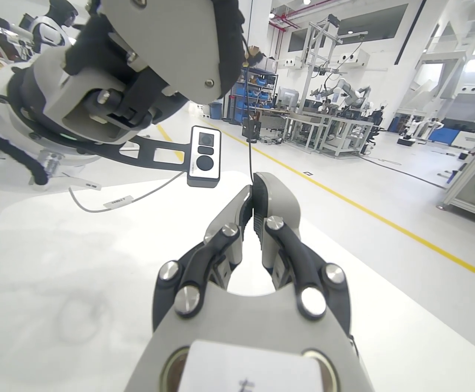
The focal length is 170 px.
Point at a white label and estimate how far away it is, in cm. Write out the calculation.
Pixel: (215, 366)
Opposite edges: (185, 366), (318, 366)
Span in pixels = 318 − 185 = 133 px
Physical span ≈ 3.4 cm
Distance = focal length × physical span / span in pixels = 170 × 3.4 / 133 = 4.3 cm
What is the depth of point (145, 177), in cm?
174.4
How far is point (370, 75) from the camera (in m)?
5.082
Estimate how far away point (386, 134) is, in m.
5.914
